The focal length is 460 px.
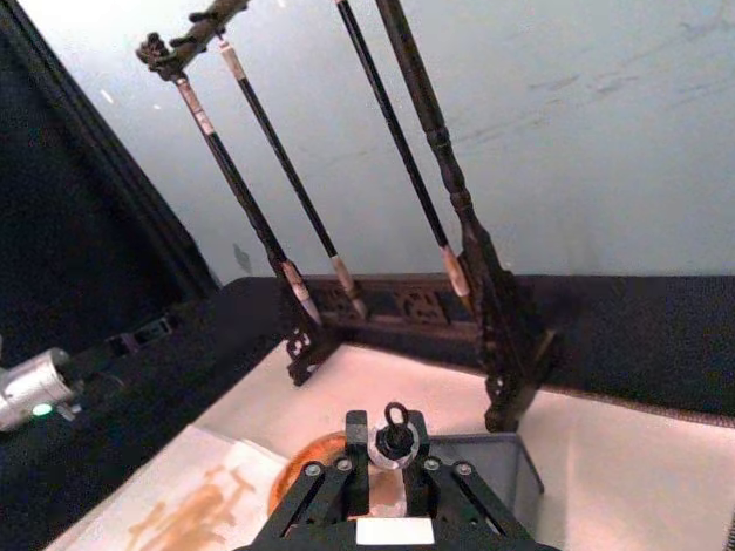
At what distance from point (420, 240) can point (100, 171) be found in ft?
2.692

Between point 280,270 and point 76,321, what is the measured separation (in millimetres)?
747

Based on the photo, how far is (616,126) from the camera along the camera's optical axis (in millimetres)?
364

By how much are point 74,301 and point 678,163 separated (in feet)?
3.585

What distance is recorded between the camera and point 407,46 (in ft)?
0.843

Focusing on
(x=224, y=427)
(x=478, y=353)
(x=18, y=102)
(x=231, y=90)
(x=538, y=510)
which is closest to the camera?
(x=538, y=510)

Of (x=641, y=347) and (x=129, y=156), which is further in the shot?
(x=129, y=156)

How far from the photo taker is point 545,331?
0.372 meters

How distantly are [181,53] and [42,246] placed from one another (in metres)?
0.781

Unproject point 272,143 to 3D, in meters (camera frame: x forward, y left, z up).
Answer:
(0.370, 0.076, 0.106)

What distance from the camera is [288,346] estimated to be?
0.516 m

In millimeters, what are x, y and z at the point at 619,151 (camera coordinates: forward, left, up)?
(373, -204, 100)

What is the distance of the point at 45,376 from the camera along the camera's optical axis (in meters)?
0.460

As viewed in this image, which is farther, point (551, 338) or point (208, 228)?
point (208, 228)

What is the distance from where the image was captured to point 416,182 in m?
0.295

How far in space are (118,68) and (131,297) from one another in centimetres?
49.7

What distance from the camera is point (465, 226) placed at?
0.301m

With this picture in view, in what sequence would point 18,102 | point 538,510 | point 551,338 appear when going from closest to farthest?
point 538,510
point 551,338
point 18,102

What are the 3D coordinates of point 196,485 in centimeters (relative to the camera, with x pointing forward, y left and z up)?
(43.8, 16.5, -20.3)

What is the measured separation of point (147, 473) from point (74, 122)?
2.771 ft

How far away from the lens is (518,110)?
0.408 metres

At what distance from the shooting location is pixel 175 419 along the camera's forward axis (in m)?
0.584
